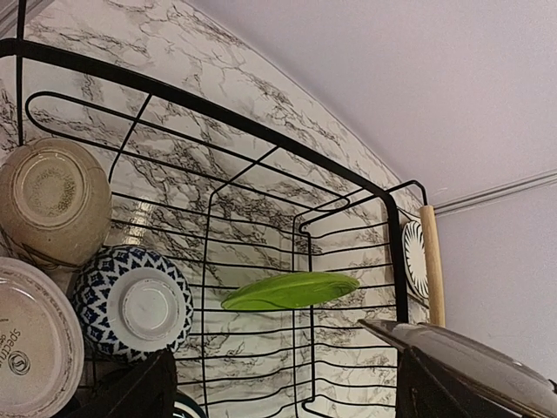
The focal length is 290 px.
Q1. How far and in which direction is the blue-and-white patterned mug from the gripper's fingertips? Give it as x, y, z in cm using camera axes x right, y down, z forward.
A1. -11.5, 1.1, 10.2

